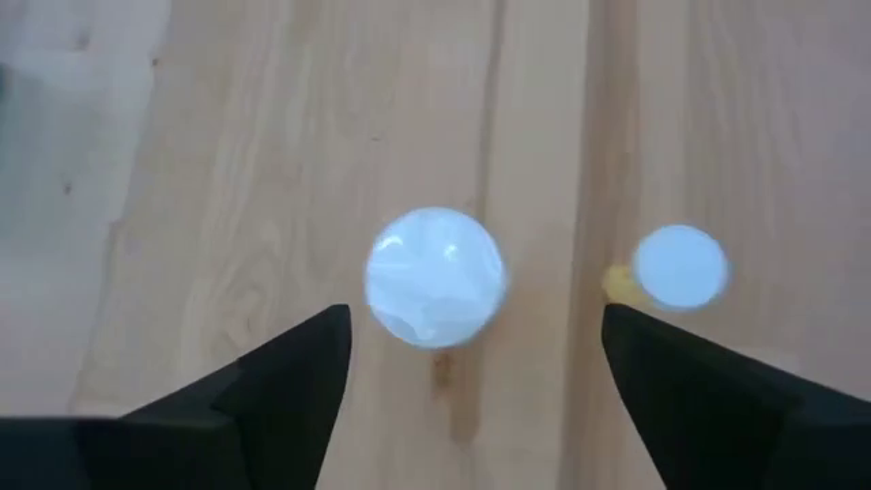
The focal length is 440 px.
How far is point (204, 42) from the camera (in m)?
0.245
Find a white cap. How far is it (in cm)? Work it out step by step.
Position in the image: (437, 276)
Edges: (385, 327), (483, 228)
Apparent span = √((483 - 385)² + (327 - 228)²) = 139 px
Real span ≈ 4.5 cm
Distance = focal length · real span / apparent span = 440 · 4.5 / 139 = 14.2 cm
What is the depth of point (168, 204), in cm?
23.1
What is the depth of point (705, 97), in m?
0.207
